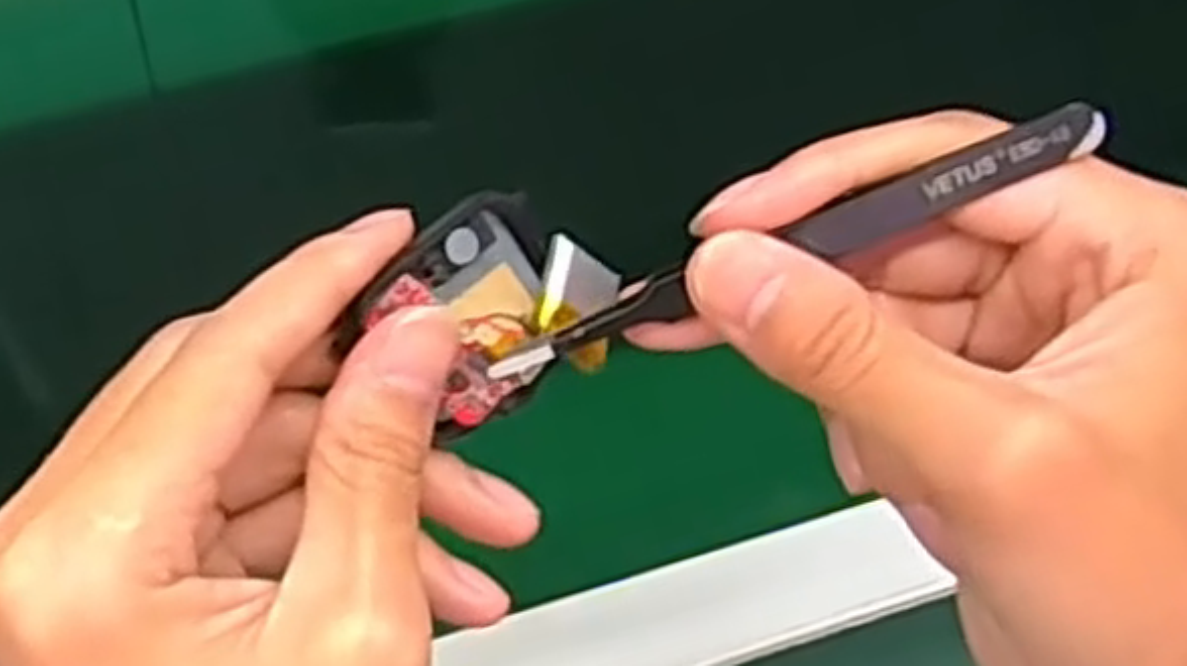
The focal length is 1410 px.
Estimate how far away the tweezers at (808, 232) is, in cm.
26.1
